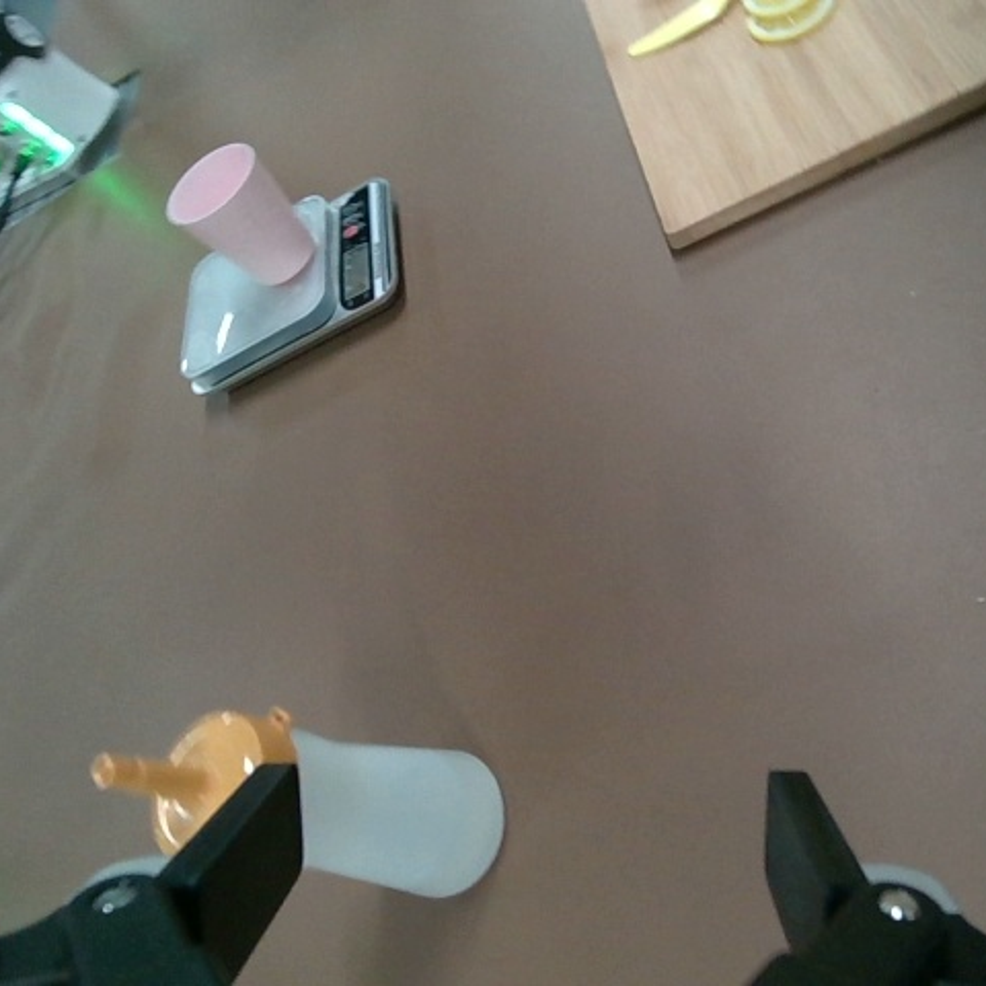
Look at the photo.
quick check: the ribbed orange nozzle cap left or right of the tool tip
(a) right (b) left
(b) left
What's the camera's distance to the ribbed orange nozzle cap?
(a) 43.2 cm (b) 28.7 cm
(b) 28.7 cm
